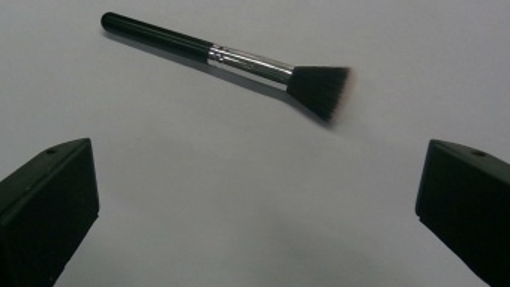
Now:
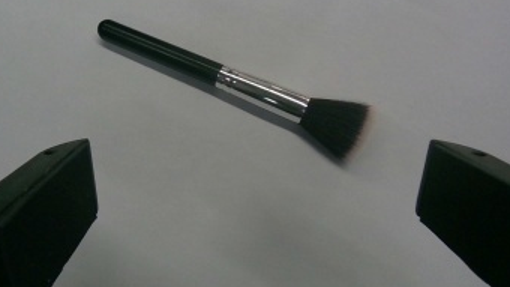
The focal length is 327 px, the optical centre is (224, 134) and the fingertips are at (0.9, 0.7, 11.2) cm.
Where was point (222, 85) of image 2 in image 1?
[214, 62]
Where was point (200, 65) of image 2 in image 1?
[193, 45]
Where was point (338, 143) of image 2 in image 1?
[323, 104]
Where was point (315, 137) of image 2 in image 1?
[302, 102]
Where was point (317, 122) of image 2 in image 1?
[302, 88]
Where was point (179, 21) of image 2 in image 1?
[175, 11]
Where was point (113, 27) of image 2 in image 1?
[116, 19]
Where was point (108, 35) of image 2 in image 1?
[112, 26]
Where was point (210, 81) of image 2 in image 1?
[203, 60]
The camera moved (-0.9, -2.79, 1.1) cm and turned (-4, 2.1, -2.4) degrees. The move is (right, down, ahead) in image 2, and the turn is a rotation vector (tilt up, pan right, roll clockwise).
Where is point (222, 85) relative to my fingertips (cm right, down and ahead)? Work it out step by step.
Same point in image 1: (214, 62)
Lens distortion: small
With the camera's turn undone = (214, 62) rotated by (4, -2.1, 2.4) degrees = (205, 37)
Shift in y = 37 - 85 = -48 px
Pixels from centre = 37 - 134 = -97 px
Depth = (focal length * move down - pixels from centre * move ahead) / shift = (327 * (-2.79) - (-97) * 1.1) / (-48) = (-912.33 - (-106.7)) / (-48) = -805.63 / (-48) = 16.8 cm
Right of the camera = (x - centre x) * depth / focal length = (222 - 224) * 16.8 / 327 = -0.1 cm
Down from the camera = (y - centre y) * depth / focal length = (85 - 134) * 16.8 / 327 = -2.5 cm
Offset = (right, down, depth) - fingertips = (-0.1, -2.5, 16.8) - (0.9, 0.7, 11.2) = (-1.0, -3.2, 5.6) cm
Would closing now pinch that exact spot? no
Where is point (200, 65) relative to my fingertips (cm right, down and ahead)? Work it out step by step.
Same point in image 1: (193, 45)
Lens distortion: small
With the camera's turn undone = (193, 45) rotated by (4, -2.1, 2.4) degrees = (184, 18)
Shift in y = 18 - 65 = -47 px
Pixels from centre = 18 - 134 = -116 px
Depth = (focal length * move down - pixels from centre * move ahead) / shift = (327 * (-2.79) - (-116) * 1.1) / (-47) = (-912.33 - (-127.6)) / (-47) = -784.73 / (-47) = 16.7 cm
Right of the camera = (x - centre x) * depth / focal length = (200 - 224) * 16.7 / 327 = -1.2 cm
Down from the camera = (y - centre y) * depth / focal length = (65 - 134) * 16.7 / 327 = -3.5 cm
Offset = (right, down, depth) - fingertips = (-1.2, -3.5, 16.7) - (0.9, 0.7, 11.2) = (-2.1, -4.2, 5.5) cm
Would closing now pinch that exact spot? no
